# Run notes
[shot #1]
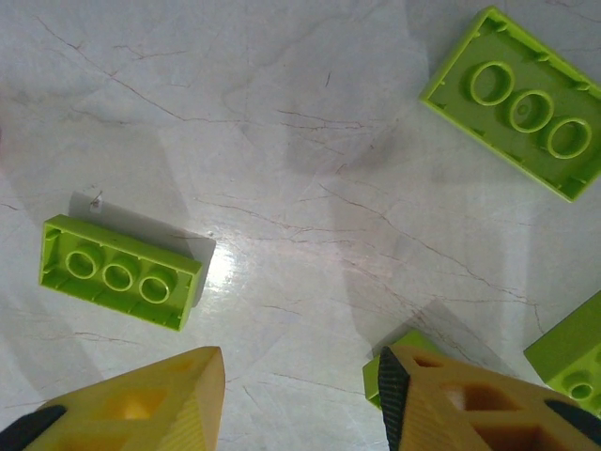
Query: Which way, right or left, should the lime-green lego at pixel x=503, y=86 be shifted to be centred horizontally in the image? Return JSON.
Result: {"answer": "left"}
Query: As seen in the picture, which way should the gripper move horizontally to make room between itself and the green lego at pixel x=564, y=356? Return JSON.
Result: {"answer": "left"}
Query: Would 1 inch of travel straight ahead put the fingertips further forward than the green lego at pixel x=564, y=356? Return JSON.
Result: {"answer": false}
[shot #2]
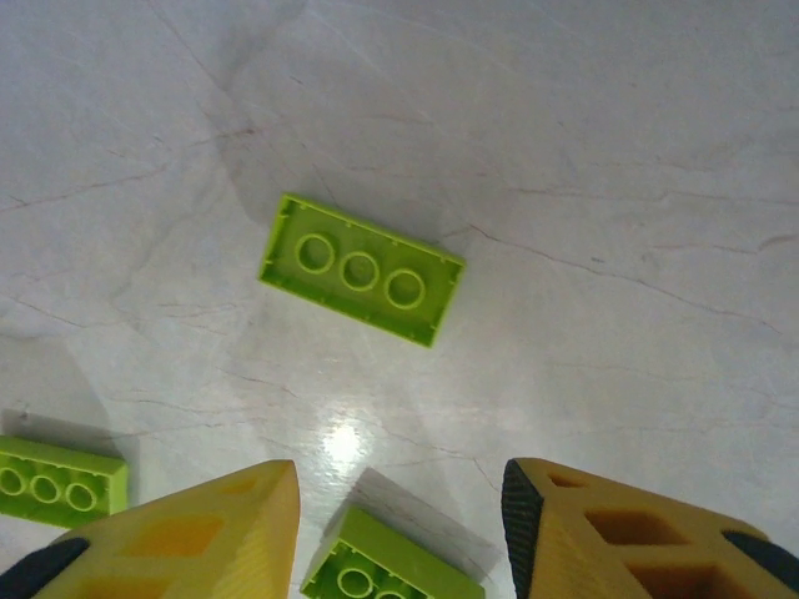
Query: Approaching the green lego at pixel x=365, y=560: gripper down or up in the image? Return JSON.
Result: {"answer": "down"}
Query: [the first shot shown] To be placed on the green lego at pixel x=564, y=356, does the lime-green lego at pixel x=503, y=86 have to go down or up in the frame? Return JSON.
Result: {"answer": "down"}
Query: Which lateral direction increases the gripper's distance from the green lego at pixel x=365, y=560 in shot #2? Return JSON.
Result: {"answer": "right"}
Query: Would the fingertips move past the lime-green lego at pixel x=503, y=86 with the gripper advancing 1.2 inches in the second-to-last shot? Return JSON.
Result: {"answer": false}
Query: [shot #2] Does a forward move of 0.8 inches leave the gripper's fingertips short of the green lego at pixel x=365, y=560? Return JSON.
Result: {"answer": true}
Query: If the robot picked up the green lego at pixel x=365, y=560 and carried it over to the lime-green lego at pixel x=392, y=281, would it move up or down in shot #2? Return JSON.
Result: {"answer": "up"}
